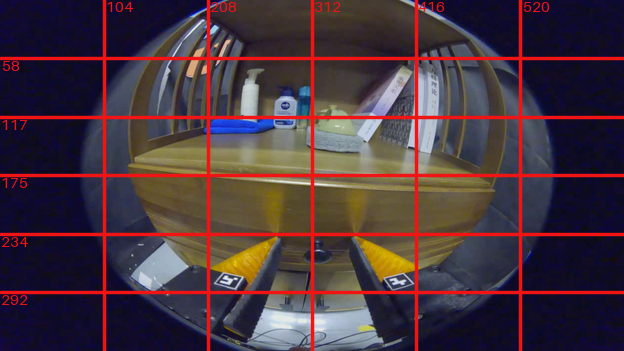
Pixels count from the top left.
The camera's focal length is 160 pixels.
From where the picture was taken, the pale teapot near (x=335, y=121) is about 19.0cm away.
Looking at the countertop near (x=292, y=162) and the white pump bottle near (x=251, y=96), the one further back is the white pump bottle.
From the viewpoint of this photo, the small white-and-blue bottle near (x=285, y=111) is 38.9cm away.
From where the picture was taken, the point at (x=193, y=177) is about 11.5cm away.
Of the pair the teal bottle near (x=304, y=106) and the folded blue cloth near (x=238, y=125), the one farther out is the teal bottle.
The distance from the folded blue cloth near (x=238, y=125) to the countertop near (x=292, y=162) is 24.8cm.
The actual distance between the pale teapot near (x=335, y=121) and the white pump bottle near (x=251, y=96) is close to 27.2cm.
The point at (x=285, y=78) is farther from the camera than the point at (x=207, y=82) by 13.2cm.
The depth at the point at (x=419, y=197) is 12.1cm.
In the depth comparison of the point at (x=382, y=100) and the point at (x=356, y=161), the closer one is the point at (x=356, y=161).
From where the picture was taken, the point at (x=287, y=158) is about 14.4cm away.
